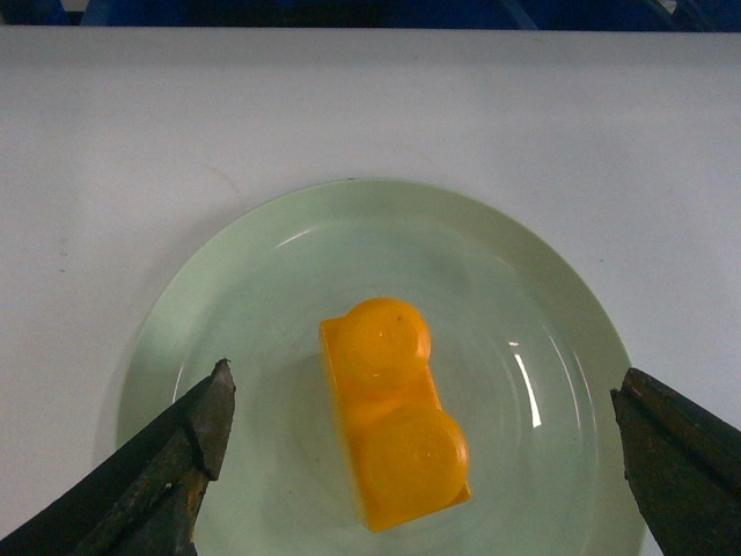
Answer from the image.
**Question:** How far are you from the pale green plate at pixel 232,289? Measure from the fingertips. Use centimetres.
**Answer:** 10.9 cm

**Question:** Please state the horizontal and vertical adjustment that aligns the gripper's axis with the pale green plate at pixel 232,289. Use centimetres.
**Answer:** left: 6.6 cm; down: 2.3 cm

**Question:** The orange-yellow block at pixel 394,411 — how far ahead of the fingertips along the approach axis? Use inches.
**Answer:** 0.7 in

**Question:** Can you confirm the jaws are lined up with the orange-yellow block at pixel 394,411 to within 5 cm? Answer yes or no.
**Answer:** yes

